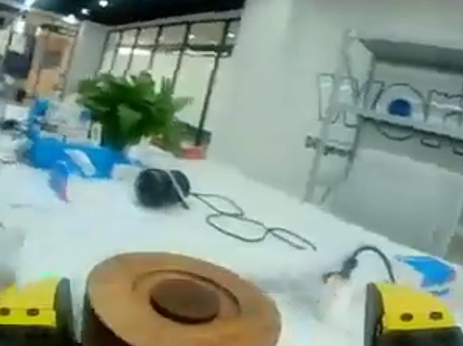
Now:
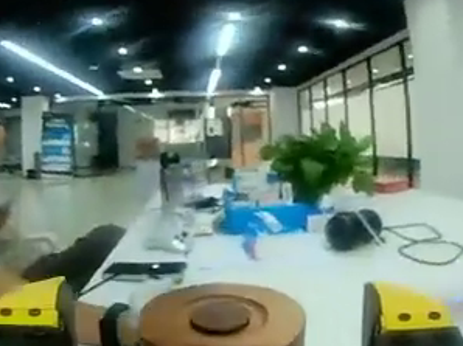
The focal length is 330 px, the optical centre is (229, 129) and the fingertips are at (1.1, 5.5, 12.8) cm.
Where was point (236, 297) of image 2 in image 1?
[194, 275]
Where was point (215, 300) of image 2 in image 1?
[171, 276]
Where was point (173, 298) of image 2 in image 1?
[122, 269]
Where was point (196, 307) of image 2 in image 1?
[155, 285]
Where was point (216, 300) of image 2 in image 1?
[173, 276]
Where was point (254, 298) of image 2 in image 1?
[214, 279]
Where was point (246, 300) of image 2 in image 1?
[206, 280]
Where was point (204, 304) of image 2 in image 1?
[162, 282]
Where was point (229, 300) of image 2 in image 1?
[188, 278]
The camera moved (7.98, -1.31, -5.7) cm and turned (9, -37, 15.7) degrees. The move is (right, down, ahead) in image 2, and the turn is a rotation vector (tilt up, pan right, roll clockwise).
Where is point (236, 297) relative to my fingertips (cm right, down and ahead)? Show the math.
Same point in image 1: (194, 275)
Lens distortion: noticeable, but triangulation still works here
With the camera's turn undone = (194, 275) rotated by (-9, 37, -15.7) degrees = (503, 355)
Shift in x = 503 − 236 = 267 px
Pixels from centre = 503 − 229 = 274 px
Depth = (focal length × move right − pixels from centre × move ahead) ÷ shift = (330 × 7.98 − 274 × (-5.7)) ÷ 267 = (2633.4 − (-1561.8)) ÷ 267 = 4195.2 ÷ 267 = 15.7 cm
Right of the camera ≈ 0.4 cm
Down from the camera ≈ 8.8 cm
Offset = (right, down, depth) − fingertips = (0.4, 8.8, 15.7) − (1.1, 5.5, 12.8) = (-0.7, 3.3, 2.9) cm
Between the fingers? no
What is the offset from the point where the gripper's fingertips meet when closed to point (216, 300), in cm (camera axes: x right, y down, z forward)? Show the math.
Same point in image 1: (173, 276)
Lens distortion: noticeable, but triangulation still works here
With the camera's turn undone = (173, 276) rotated by (-9, 37, -15.7) degrees = (470, 354)
Shift in x = 470 − 216 = 254 px
Pixels from centre = 470 − 229 = 241 px
Depth = (focal length × move right − pixels from centre × move ahead) ÷ shift = (330 × 7.98 − 241 × (-5.7)) ÷ 254 = (2633.4 − (-1373.7)) ÷ 254 = 4007.1 ÷ 254 = 15.8 cm
Right of the camera ≈ -0.7 cm
Down from the camera ≈ 9.1 cm
Offset = (right, down, depth) − fingertips = (-0.7, 9.1, 15.8) − (1.1, 5.5, 12.8) = (-1.8, 3.6, 3.0) cm
Between the fingers? no
